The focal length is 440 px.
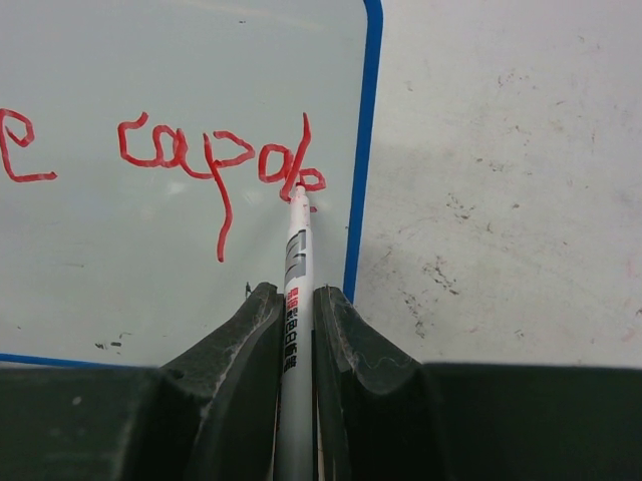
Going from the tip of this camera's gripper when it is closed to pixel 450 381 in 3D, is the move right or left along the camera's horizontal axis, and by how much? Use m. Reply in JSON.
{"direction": "right", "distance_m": 0.017}

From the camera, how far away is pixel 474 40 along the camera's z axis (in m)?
0.40

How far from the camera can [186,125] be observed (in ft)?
0.61

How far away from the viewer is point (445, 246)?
12.34 inches

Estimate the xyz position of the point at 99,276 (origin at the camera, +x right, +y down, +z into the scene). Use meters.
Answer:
(-0.116, 0.019, 0.224)

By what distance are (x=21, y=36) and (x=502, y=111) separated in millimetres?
334

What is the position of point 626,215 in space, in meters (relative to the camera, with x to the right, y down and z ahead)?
(0.225, -0.018, 0.325)

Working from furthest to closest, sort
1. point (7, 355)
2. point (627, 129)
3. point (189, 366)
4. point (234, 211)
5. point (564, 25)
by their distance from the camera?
point (564, 25)
point (627, 129)
point (7, 355)
point (234, 211)
point (189, 366)

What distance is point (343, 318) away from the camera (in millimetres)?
106

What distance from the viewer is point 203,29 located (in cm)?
16.8

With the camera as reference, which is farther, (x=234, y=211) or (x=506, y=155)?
(x=506, y=155)

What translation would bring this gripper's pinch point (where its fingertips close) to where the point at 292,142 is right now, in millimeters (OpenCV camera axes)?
(-5, -61, 41)

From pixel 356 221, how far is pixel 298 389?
10.8cm

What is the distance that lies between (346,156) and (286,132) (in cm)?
2.8

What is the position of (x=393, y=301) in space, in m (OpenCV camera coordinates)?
(0.049, 0.041, 0.296)

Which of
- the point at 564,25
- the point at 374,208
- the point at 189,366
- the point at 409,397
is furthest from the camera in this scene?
the point at 564,25

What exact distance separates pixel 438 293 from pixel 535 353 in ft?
0.23

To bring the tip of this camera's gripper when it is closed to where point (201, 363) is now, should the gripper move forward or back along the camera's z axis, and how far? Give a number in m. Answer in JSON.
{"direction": "back", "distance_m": 0.071}

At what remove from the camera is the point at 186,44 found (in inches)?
6.75

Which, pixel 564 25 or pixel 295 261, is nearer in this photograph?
pixel 295 261

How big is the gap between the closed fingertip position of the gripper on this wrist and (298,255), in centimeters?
1.4

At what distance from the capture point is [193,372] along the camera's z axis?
7.3 centimetres

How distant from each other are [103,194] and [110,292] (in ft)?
0.18

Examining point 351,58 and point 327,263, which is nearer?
point 351,58

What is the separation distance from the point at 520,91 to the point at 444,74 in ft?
0.21

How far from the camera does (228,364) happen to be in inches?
3.07

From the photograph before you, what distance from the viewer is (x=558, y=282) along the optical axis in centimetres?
30.3
